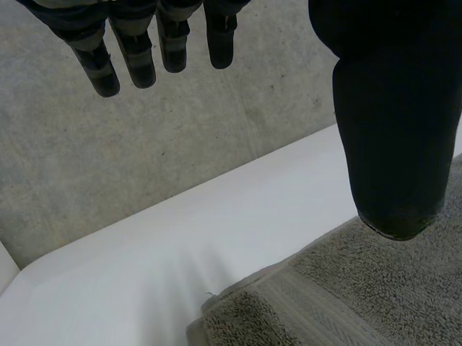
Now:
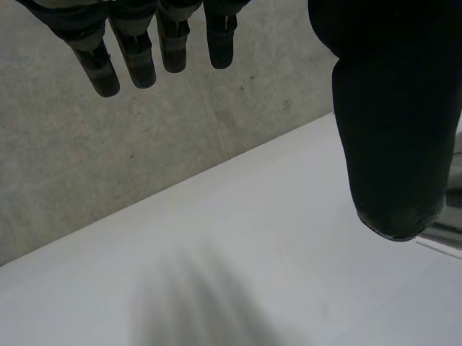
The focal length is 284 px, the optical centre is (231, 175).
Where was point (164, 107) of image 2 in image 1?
[196, 105]
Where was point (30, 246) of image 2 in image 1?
[66, 239]
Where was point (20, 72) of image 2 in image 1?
[61, 71]
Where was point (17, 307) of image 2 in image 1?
[59, 296]
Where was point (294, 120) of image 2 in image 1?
[323, 119]
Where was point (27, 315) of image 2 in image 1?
[69, 304]
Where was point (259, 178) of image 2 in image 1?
[291, 177]
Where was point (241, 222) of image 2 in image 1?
[277, 221]
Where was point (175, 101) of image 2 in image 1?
[205, 99]
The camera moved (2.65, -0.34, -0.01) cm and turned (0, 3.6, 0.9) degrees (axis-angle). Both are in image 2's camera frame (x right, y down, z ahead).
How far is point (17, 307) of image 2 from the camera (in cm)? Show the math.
In image 1: (59, 296)
Lens distortion: small
With the camera's turn undone = (59, 296) rotated by (0, -3.6, -0.9) degrees = (36, 304)
Disparity in x = 36 - 17 = 19 px
Pixels from centre = 36 - 231 = -195 px
Depth = (focal length * move right - pixels from centre * move ahead) / disparity = (284 * 2.65 - (-195) * (-0.01)) / 19 = (752.6 - 1.95) / 19 = 750.65 / 19 = 39.5 cm
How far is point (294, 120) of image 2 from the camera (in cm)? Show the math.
In image 1: (323, 119)
Lens distortion: small
With the camera's turn undone = (323, 119) rotated by (0, -3.6, -0.9) degrees = (303, 119)
Disparity in x = 303 - 294 = 9 px, too small to triangulate
Depth by eye: about 77.8 cm
